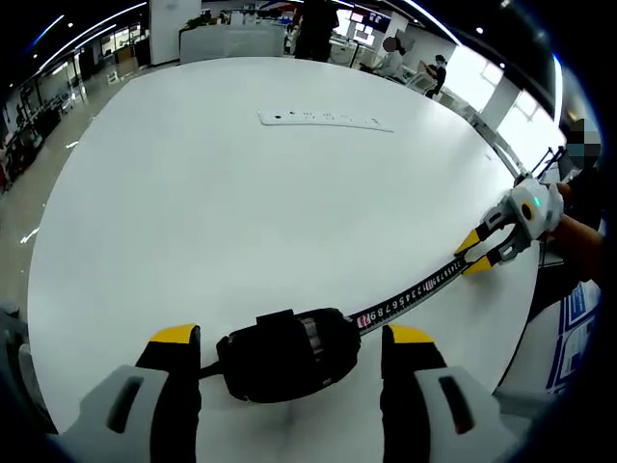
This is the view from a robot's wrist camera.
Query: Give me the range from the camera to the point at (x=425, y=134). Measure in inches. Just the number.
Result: 17.7
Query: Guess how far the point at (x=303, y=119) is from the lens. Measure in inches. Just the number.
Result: 12.6
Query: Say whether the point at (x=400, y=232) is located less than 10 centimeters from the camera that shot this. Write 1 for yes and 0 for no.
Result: 0
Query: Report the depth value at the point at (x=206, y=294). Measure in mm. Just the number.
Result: 159
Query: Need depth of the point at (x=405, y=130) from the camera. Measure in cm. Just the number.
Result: 41.3
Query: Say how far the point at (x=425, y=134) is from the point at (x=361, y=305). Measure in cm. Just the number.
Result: 53.6
